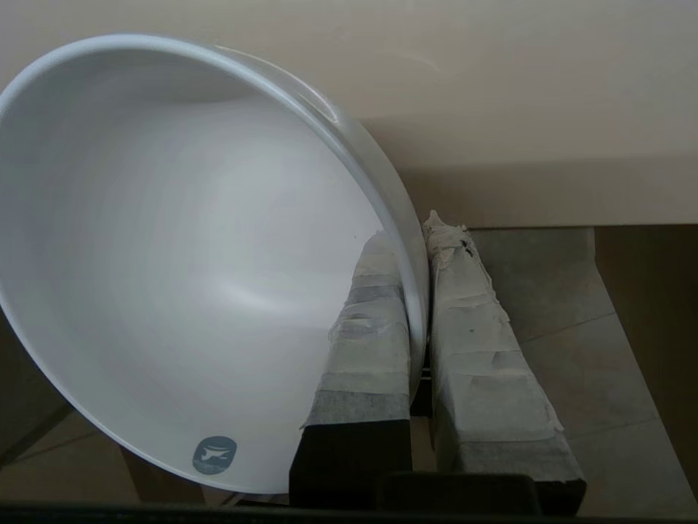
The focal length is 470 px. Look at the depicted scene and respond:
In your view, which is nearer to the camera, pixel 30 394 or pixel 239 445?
pixel 239 445

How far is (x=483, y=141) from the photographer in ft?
0.61

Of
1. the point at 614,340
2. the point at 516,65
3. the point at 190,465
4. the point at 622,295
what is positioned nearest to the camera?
the point at 190,465

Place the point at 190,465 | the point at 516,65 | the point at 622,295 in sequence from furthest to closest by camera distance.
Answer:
the point at 622,295 > the point at 516,65 > the point at 190,465

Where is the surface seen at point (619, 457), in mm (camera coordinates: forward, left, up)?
(1259, -756, -546)

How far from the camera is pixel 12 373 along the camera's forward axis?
1173mm

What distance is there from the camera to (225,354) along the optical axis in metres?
0.17

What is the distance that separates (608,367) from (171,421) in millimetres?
1268

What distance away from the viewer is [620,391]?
118.6cm

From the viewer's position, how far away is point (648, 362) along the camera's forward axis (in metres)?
0.63

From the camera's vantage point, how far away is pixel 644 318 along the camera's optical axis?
0.63m

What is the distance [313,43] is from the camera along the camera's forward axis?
7.48 inches

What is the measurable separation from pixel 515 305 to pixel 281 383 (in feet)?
3.63

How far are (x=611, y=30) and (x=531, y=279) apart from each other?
1.05 m

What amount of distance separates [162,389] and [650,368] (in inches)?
26.43

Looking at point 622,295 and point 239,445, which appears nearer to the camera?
point 239,445

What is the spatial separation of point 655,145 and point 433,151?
84 millimetres

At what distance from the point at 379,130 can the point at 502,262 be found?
102.4cm

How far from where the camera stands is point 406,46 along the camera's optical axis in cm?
18.1

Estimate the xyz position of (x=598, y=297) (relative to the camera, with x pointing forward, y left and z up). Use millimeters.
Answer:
(1109, -609, -86)

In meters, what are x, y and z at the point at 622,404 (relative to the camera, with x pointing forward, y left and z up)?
(1.199, -0.729, -0.378)

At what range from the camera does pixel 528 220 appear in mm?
195

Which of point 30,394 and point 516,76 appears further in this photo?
point 30,394
